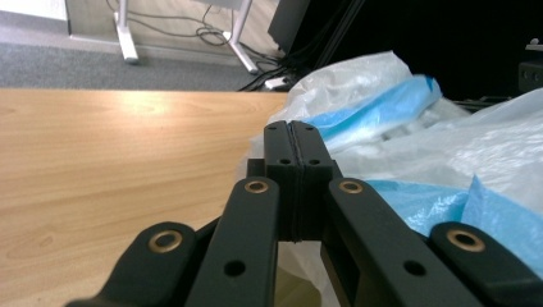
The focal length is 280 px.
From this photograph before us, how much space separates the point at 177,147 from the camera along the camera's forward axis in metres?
0.350

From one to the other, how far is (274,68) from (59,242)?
1925 millimetres

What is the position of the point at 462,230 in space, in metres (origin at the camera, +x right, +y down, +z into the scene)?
(0.042, 0.017, 0.061)

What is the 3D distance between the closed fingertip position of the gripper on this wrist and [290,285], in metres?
0.215

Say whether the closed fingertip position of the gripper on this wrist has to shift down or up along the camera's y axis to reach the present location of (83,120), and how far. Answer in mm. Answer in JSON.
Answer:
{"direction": "up", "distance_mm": 33}

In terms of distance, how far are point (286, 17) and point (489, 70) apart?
1255mm

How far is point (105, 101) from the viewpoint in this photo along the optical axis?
35.5cm

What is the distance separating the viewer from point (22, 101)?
1.008ft

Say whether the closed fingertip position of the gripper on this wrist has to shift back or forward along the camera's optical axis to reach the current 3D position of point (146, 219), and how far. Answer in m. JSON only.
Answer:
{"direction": "forward", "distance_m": 0.164}

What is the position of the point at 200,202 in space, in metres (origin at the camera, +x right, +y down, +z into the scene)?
(-0.079, 0.055, 0.308)

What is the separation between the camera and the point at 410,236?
2.30 inches

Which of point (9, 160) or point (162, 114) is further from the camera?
point (162, 114)

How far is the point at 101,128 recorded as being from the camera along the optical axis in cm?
32.3

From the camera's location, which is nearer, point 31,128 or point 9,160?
point 9,160

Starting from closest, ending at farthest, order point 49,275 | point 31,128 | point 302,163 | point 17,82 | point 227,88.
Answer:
1. point 302,163
2. point 49,275
3. point 31,128
4. point 17,82
5. point 227,88

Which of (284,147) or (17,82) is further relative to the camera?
(17,82)

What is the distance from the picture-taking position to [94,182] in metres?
0.276

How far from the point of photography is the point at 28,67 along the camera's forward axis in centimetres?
115.7

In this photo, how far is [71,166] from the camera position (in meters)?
0.277

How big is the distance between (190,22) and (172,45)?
424 millimetres

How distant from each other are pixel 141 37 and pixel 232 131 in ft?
5.135

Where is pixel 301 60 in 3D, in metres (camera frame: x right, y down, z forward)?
(0.199, -0.614, 1.836)

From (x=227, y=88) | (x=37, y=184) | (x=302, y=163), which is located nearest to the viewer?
(x=302, y=163)

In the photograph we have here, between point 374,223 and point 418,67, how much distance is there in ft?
5.028

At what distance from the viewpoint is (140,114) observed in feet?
1.192

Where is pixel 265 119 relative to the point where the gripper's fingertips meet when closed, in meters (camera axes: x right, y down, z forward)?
(-0.014, -0.053, 0.361)

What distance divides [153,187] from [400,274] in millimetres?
291
